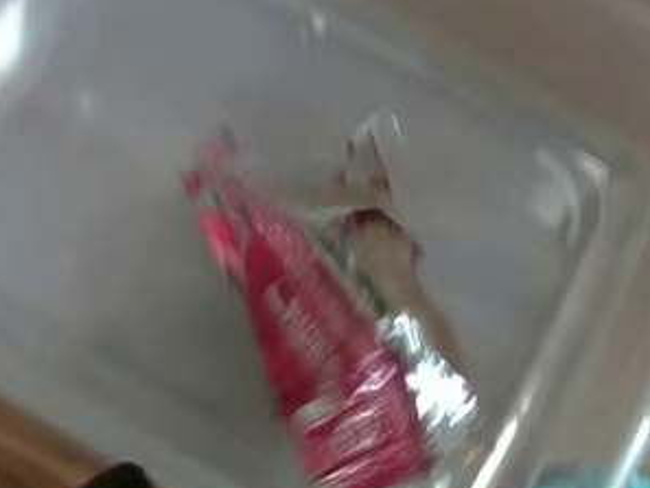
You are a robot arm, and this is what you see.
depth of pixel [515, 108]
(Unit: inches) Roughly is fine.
11 inches.
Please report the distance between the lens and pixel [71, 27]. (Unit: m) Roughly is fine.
0.31 meters.
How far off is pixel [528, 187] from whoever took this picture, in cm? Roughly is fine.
28 centimeters.
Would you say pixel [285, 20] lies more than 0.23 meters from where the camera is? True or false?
True.
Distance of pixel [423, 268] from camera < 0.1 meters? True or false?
False.
